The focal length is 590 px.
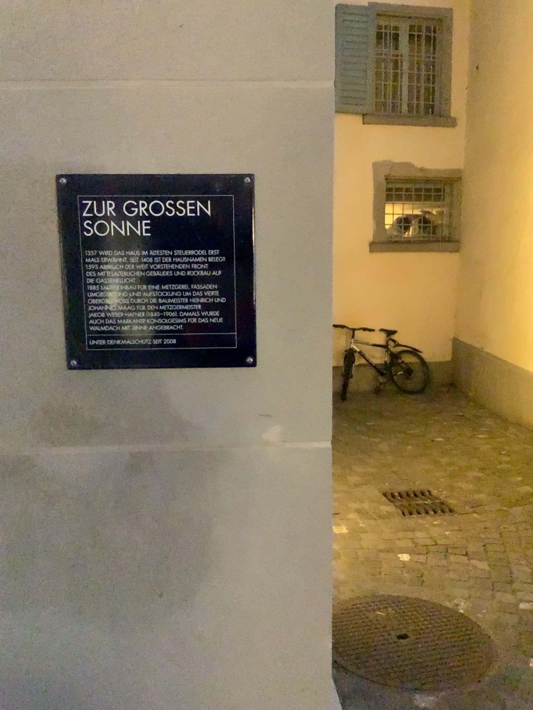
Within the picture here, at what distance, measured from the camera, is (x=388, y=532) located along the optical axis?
3.48m

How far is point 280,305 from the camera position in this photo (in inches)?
34.4

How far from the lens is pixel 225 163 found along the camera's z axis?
85cm

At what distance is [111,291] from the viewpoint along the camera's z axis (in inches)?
33.9

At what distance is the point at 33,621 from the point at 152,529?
0.80 feet

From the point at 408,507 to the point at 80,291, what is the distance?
11.3 feet

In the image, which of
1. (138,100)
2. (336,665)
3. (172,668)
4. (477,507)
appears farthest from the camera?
(477,507)

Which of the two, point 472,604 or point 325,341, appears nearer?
point 325,341

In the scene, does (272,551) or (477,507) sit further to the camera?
(477,507)

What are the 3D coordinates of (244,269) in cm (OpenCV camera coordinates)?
(-3, -11, 86)

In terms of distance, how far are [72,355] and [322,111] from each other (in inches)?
19.9

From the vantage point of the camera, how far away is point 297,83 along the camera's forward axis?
0.83m

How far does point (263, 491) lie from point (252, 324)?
0.26 m

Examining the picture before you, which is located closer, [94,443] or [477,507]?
[94,443]

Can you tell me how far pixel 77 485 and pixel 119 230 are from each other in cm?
39

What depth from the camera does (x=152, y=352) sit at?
875 millimetres

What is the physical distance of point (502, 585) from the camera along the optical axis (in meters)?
2.84

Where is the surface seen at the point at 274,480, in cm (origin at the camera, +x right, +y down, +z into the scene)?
(1, 20, 91)

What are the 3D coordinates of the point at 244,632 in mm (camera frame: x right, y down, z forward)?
(-34, 454, 941)

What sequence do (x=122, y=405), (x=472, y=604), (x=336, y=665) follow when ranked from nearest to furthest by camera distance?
1. (x=122, y=405)
2. (x=336, y=665)
3. (x=472, y=604)

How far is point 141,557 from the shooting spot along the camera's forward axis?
3.01 ft

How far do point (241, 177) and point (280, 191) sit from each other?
2.3 inches

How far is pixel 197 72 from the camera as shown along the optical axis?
0.83 meters
